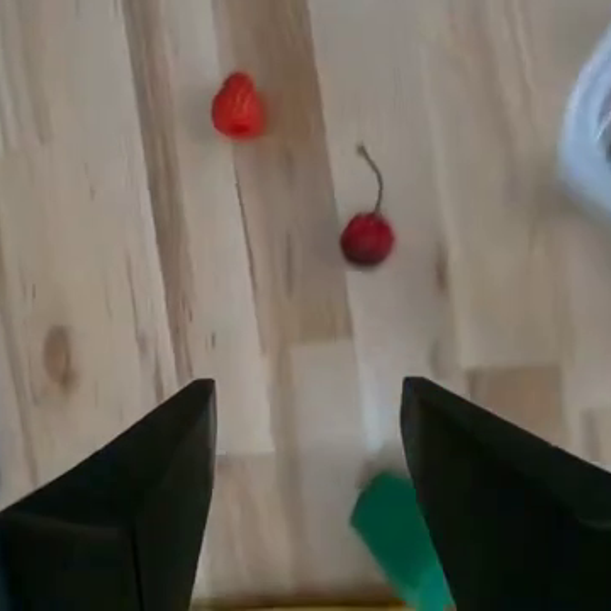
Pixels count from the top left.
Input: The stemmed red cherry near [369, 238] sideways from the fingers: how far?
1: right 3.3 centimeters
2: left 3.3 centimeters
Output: 1
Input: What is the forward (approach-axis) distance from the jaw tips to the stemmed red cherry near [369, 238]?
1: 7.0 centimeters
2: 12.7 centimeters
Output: 2
